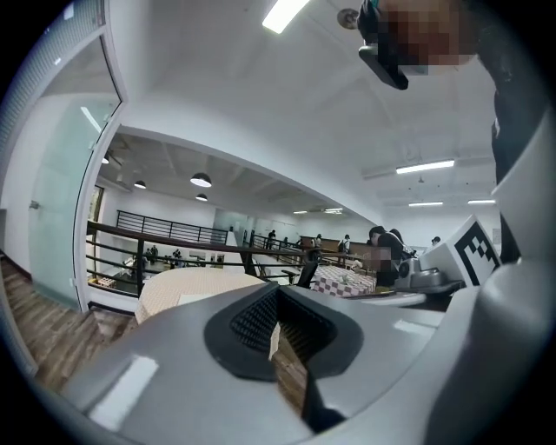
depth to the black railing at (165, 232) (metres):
5.94
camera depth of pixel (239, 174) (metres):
6.07
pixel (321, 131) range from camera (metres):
2.82
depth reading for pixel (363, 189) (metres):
4.26
